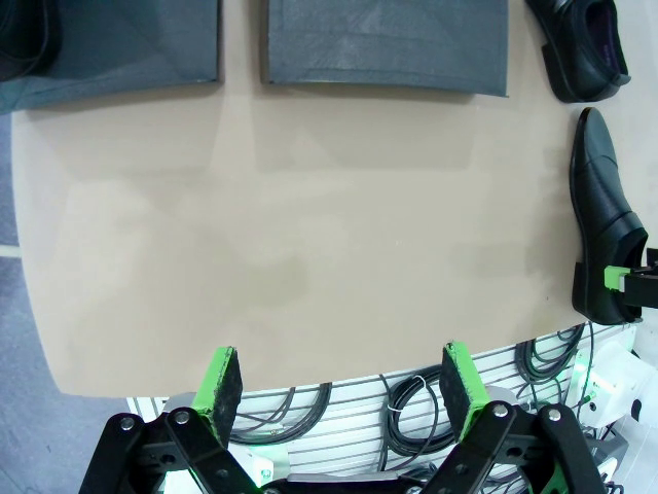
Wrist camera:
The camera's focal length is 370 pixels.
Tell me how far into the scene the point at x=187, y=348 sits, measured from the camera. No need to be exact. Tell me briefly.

The point at x=187, y=348 appears at a camera distance of 0.34 m.

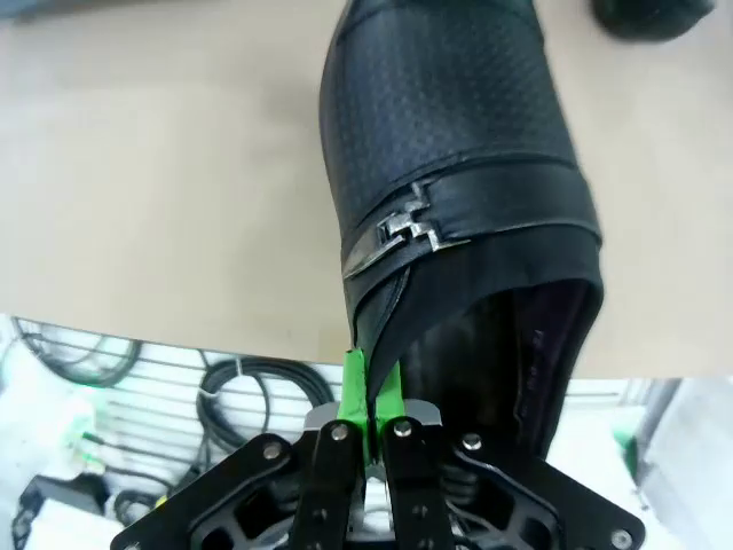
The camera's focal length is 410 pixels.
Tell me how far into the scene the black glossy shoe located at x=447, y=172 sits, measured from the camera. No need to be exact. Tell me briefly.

The black glossy shoe located at x=447, y=172 appears at a camera distance of 0.11 m.

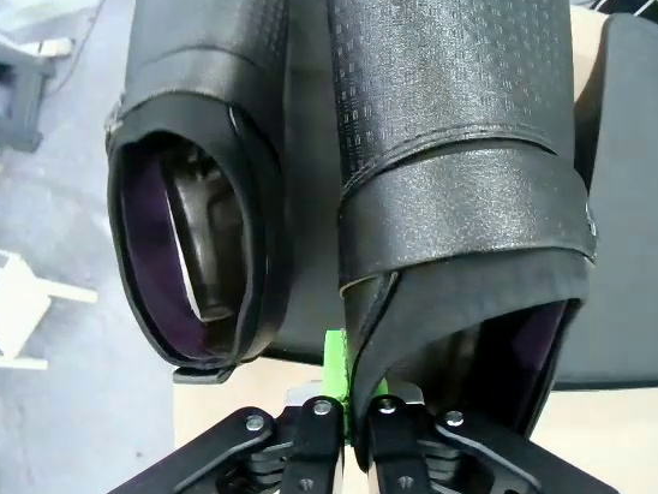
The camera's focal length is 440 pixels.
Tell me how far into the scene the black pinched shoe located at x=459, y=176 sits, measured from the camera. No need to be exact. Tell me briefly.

The black pinched shoe located at x=459, y=176 appears at a camera distance of 0.09 m.

